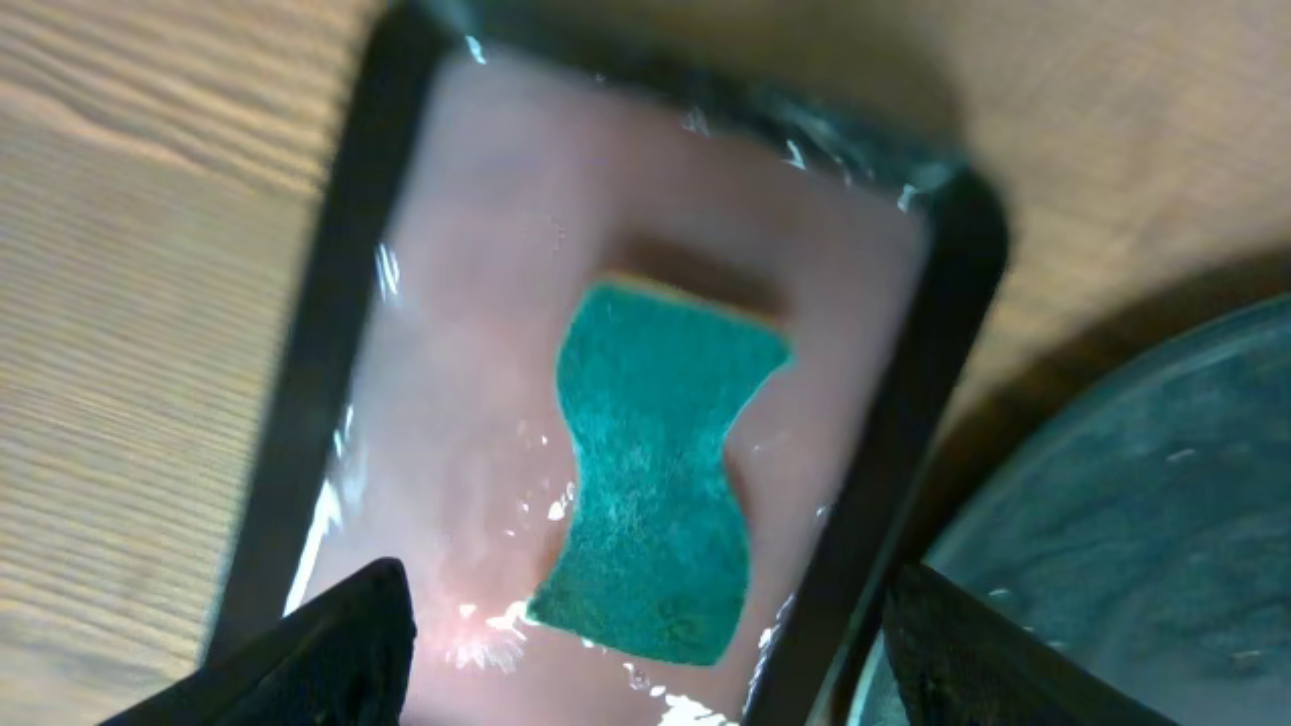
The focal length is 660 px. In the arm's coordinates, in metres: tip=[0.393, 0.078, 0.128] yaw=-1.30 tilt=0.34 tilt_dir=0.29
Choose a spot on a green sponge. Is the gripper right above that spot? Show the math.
Green sponge: at (670, 359)
Where the gripper would land: (649, 432)
Gap right in the picture ≈ 0.006 m
Gap up in the picture ≈ 0.023 m
Picture right, in the arm's axes = (cos(yaw), sin(yaw)) = (cos(-1.30), sin(-1.30)) = (0.267, -0.964)
Picture up, in the arm's axes = (-sin(yaw), cos(yaw)) = (0.964, 0.267)
Move = gap right × picture right + gap up × picture up = 0.006 × (0.267, -0.964) + 0.023 × (0.964, 0.267) = (0.024, 0.000) m
Target = tip + move = (0.393, 0.078) + (0.024, 0.000) = (0.417, 0.078) m
Distance to move = √(0.024² + 0.000²) = 0.024 m
Lined up (within 0.02 m)? 0.024 ≥ 0.02, so no
